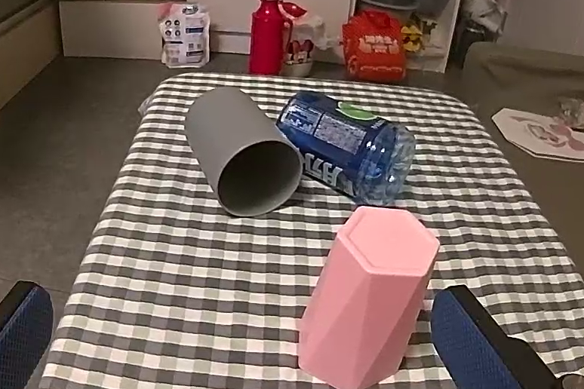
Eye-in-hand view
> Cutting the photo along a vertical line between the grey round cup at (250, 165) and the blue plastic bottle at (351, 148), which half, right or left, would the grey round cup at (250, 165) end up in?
Left.
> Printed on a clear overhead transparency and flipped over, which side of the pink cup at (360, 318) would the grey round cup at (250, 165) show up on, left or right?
Right.
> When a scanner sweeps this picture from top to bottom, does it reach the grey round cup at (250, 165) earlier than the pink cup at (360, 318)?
Yes.
